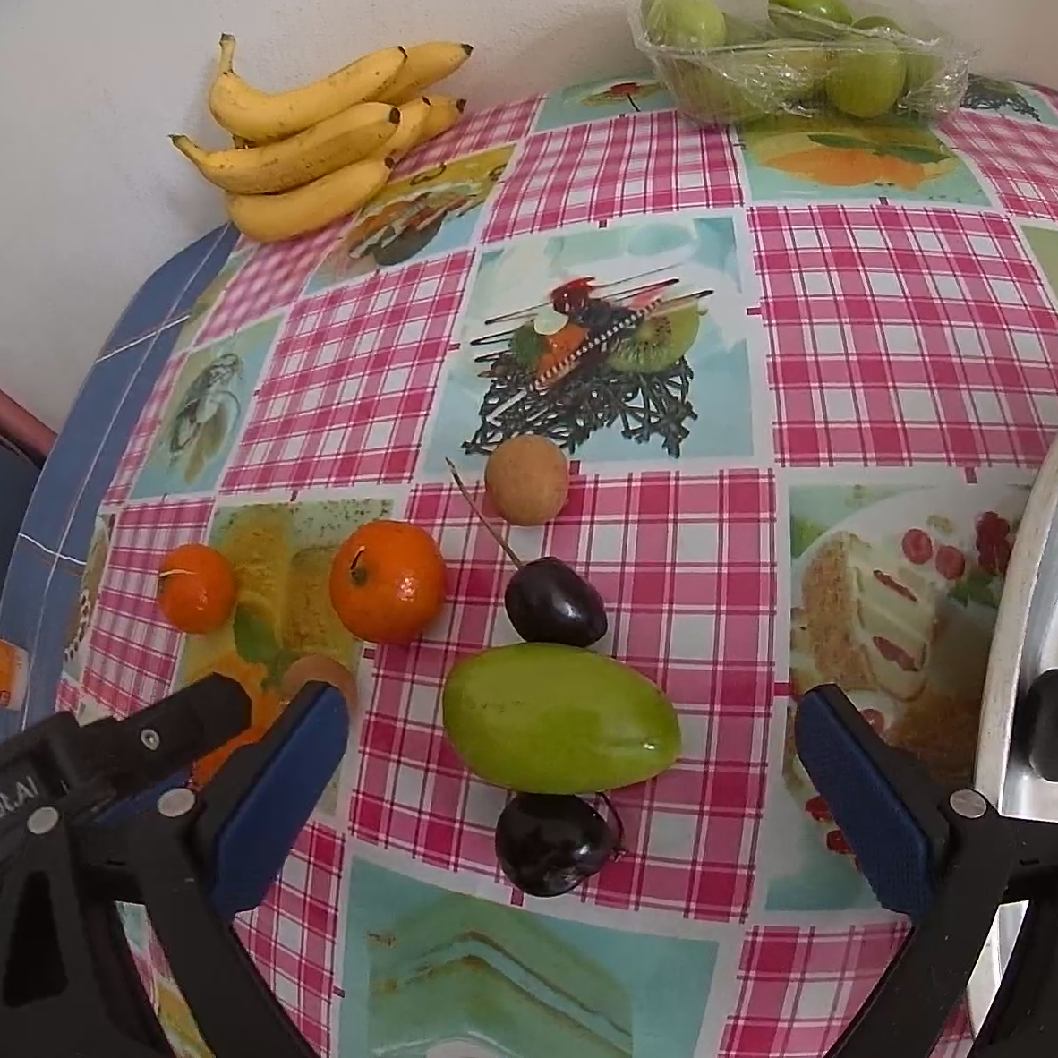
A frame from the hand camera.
- The brown fruit at (529, 473) — how wide is it in reality?
- 2.4 cm.
- How far apart, point to point, are the oblong green fruit at (539, 716) and the brown fruit at (529, 473)?
- 6.9 cm.
- Estimate depth: the oblong green fruit at (539, 716).
- 11.3 cm.
